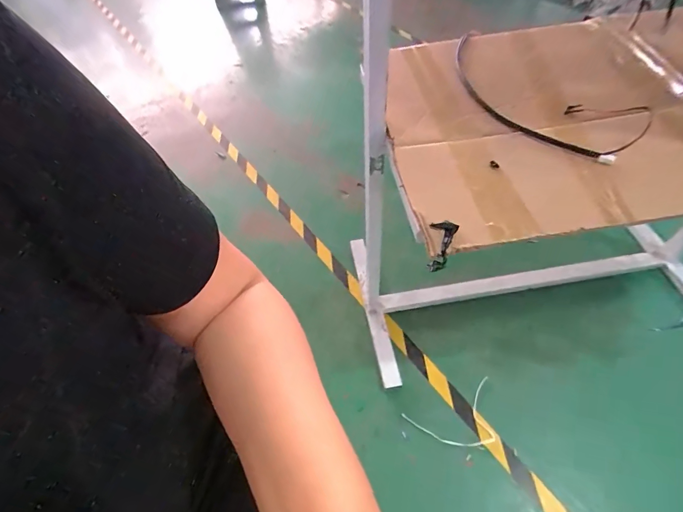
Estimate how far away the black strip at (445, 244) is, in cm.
45.3
